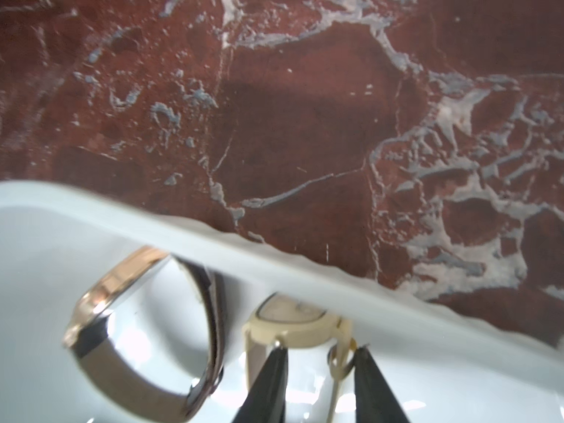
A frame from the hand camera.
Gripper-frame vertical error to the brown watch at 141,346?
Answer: 2.1 cm down
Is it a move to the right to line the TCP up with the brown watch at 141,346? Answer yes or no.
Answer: no
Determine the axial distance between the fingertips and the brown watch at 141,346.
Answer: 2.2 cm
